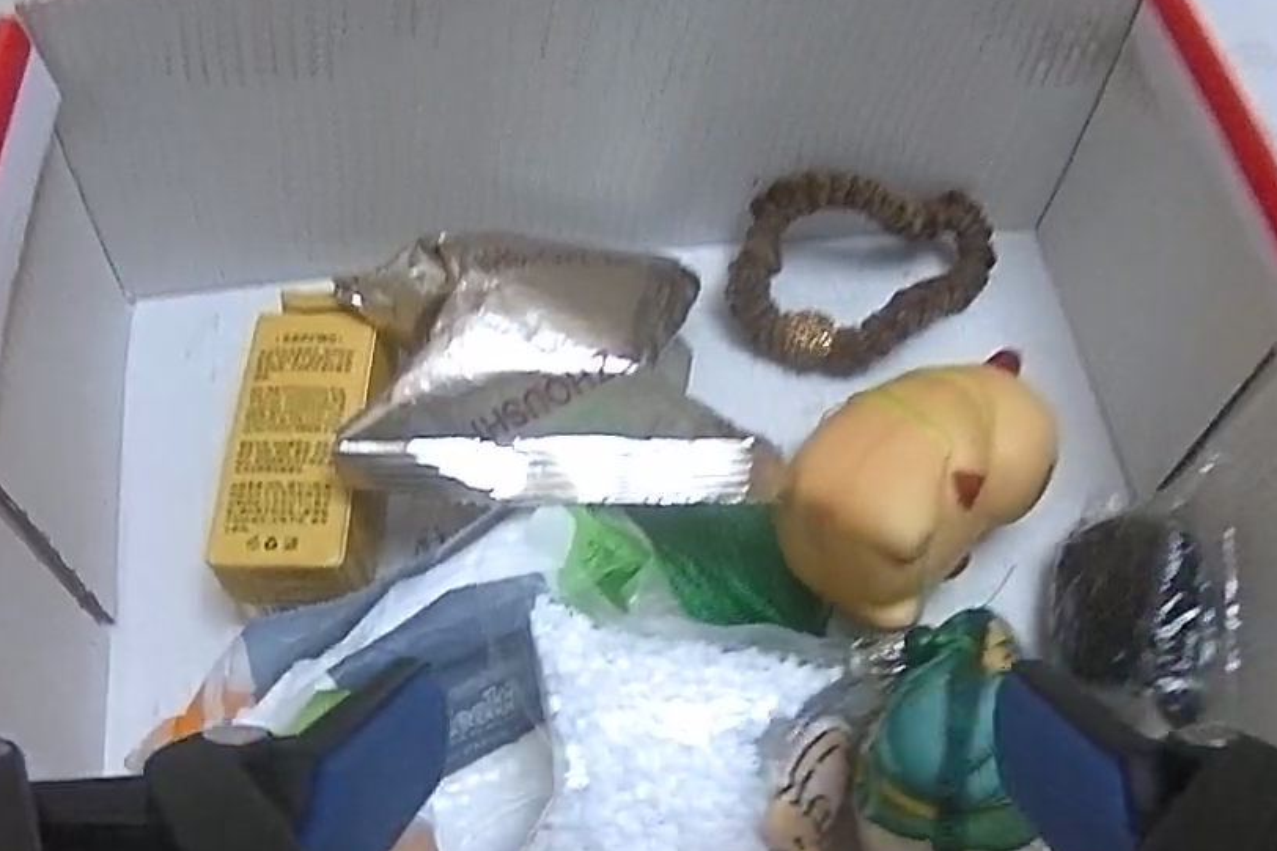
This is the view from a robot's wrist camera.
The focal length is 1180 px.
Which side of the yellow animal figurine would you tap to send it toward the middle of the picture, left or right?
right
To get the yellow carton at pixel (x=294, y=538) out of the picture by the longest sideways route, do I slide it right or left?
right
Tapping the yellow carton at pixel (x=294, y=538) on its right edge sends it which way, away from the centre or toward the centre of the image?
away from the centre
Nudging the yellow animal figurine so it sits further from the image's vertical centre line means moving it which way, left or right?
right
